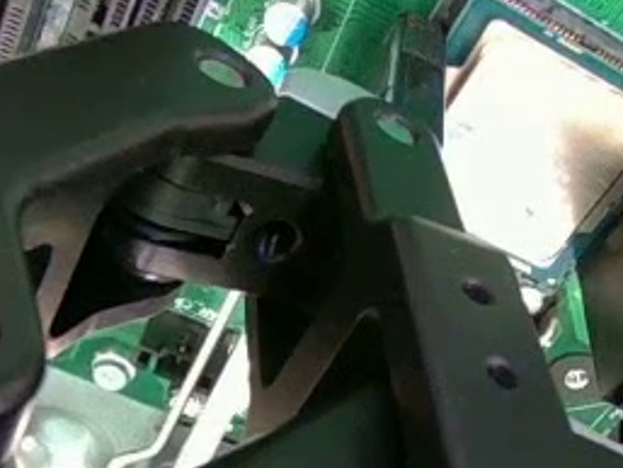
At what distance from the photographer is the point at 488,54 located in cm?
13.7

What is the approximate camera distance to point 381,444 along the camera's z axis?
0.08 metres

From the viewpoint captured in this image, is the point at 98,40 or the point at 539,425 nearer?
the point at 539,425

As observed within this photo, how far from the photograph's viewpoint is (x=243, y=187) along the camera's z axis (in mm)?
112

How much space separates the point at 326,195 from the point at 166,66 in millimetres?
22

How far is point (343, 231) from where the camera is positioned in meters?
0.11

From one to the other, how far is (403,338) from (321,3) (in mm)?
73

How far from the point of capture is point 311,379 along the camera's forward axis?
10.2 centimetres

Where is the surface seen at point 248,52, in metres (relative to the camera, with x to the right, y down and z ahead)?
(-0.009, -0.026, 0.145)

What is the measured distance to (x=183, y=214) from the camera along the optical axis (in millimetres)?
113

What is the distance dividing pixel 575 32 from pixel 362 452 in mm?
84

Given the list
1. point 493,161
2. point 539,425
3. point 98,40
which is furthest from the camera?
point 493,161

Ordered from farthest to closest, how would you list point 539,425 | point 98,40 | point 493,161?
point 493,161, point 98,40, point 539,425

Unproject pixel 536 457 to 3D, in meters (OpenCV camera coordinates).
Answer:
(0.018, 0.018, 0.074)

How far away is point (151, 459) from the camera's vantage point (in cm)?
19.5

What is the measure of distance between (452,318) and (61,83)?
4.5 centimetres

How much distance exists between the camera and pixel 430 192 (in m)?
0.11

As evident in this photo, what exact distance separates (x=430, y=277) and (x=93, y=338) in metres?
0.11

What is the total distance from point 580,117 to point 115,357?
0.321 feet

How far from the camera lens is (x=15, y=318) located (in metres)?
0.07

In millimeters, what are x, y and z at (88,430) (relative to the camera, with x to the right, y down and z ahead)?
(-46, 41, 208)

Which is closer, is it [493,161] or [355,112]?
[355,112]
